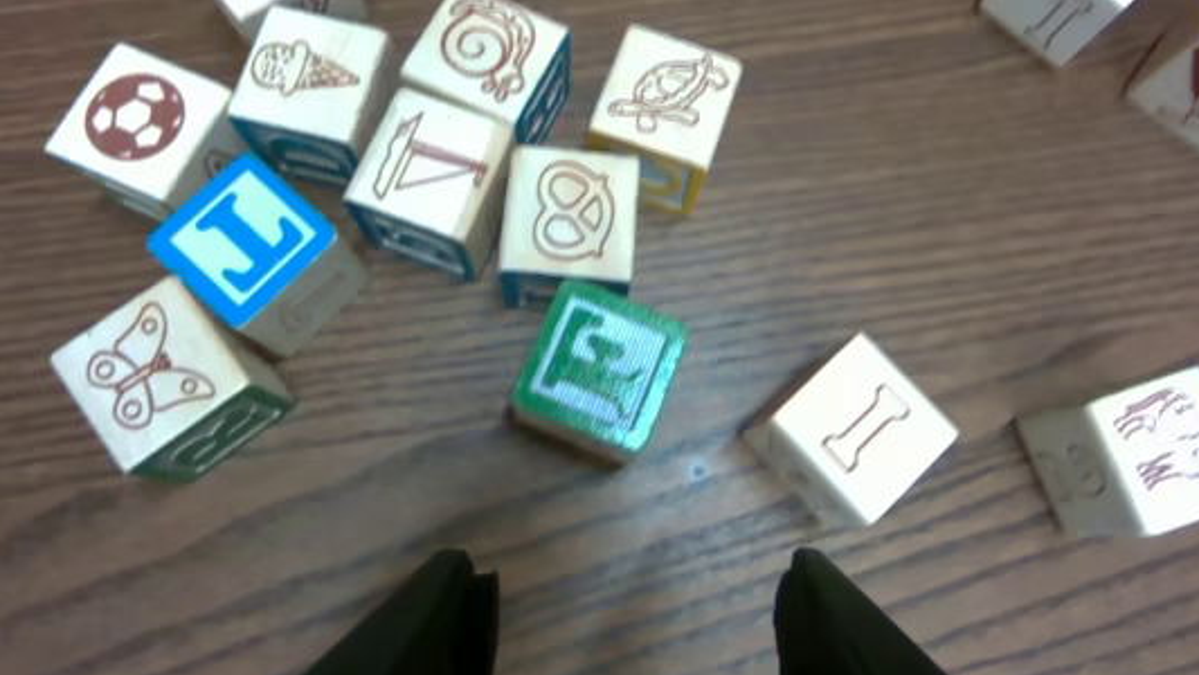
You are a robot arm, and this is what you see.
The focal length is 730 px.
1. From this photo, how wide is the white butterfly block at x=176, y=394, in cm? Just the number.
3.1
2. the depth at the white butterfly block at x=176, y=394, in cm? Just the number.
14.8
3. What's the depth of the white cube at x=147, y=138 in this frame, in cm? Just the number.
16.1
